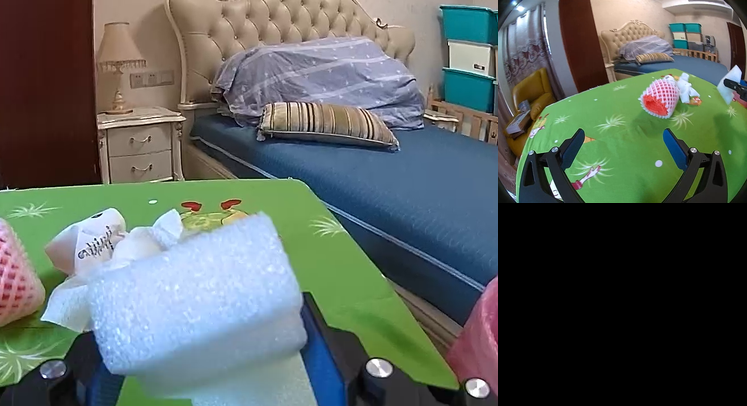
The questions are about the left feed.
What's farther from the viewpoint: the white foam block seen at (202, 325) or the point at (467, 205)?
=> The point at (467, 205).
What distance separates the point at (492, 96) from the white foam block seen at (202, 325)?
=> 134.4 inches.
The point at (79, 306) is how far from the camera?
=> 8.0 inches.
